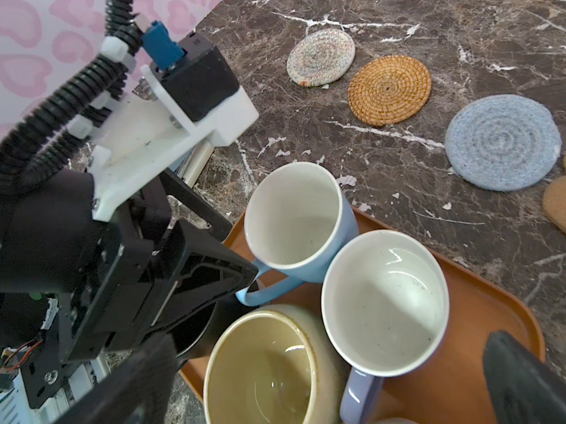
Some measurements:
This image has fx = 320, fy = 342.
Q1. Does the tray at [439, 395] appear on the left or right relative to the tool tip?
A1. Going by the photo, right.

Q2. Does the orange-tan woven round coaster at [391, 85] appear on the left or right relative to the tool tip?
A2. Going by the photo, right.

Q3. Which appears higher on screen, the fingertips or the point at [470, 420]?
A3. The fingertips are higher in the photo.

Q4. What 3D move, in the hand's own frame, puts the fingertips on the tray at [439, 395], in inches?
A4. Move the gripper 3.6 inches right, 6.9 inches down and 3.4 inches forward.

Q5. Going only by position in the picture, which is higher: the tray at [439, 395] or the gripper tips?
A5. The gripper tips are higher in the picture.

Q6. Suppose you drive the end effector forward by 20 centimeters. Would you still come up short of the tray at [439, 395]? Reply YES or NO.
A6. NO.

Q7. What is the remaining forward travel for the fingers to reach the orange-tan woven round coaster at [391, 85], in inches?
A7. 13.7 inches along the approach axis.

